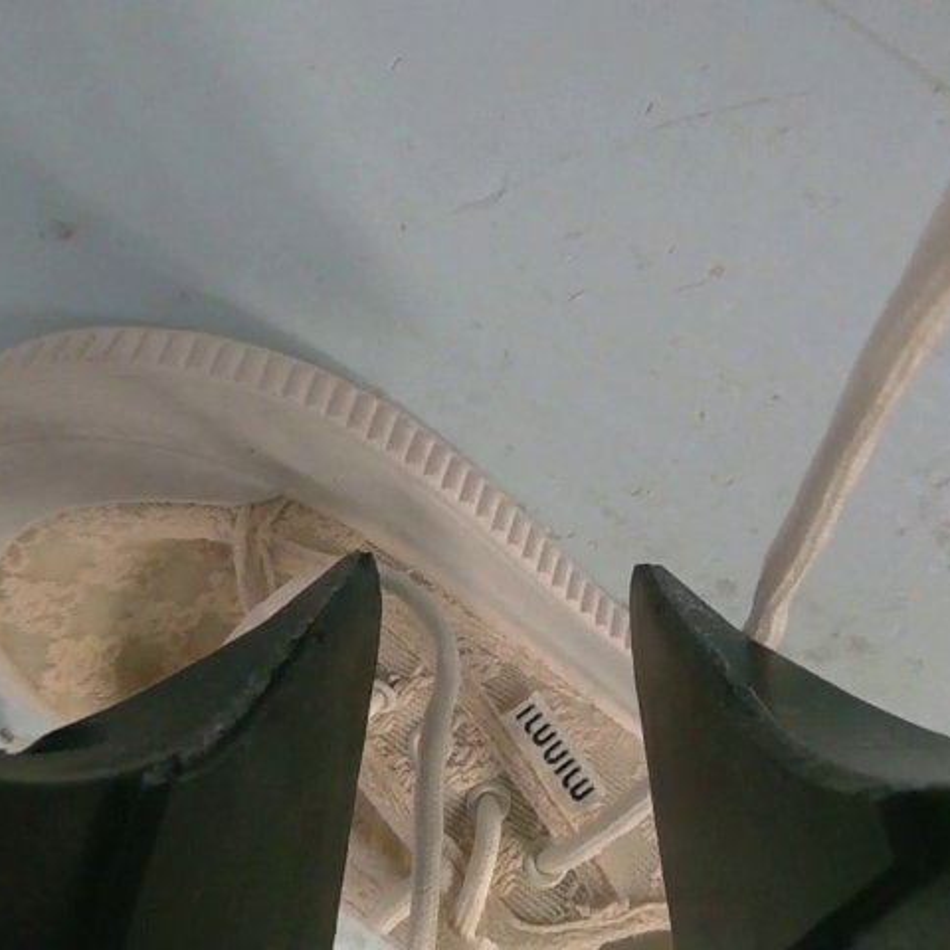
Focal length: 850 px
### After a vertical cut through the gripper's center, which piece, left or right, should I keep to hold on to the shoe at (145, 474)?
left

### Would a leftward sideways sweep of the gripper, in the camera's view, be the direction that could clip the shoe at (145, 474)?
yes

